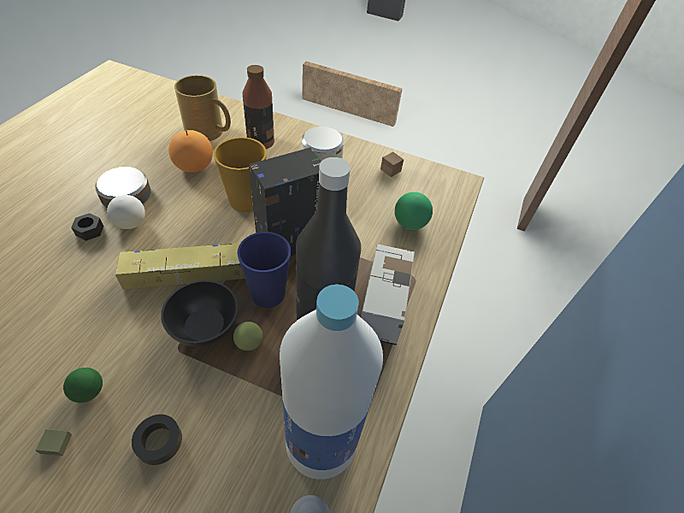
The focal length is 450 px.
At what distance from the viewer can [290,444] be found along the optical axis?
1.596 feet

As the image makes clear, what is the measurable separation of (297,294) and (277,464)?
20.5 cm

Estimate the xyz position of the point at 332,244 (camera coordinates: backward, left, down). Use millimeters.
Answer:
(-481, 11, -12)

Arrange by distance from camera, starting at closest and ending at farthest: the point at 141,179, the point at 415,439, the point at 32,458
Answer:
the point at 32,458
the point at 141,179
the point at 415,439

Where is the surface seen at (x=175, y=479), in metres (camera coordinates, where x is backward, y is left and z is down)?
(-0.520, 0.193, 0.259)

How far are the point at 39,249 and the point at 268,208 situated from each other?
1.284ft

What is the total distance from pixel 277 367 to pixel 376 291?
17.2 centimetres

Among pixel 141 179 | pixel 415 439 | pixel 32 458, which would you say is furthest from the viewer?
pixel 415 439

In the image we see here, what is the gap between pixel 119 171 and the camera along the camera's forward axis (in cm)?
79.6

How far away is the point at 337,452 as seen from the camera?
458 millimetres

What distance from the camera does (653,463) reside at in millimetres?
549

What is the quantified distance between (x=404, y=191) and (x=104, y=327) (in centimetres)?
56.2

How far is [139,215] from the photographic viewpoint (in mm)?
735

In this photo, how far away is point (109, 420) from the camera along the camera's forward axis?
557mm

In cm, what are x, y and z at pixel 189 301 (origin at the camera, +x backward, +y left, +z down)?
(-65.5, 22.3, 6.6)

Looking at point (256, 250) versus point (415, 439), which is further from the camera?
point (415, 439)

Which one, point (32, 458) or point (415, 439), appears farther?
point (415, 439)

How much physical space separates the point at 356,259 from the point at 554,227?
78.01 inches

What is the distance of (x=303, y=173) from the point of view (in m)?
0.634

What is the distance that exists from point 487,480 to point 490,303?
81.7 centimetres

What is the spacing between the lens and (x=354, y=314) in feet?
1.038

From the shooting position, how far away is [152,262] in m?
0.670

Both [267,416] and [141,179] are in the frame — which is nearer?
[267,416]
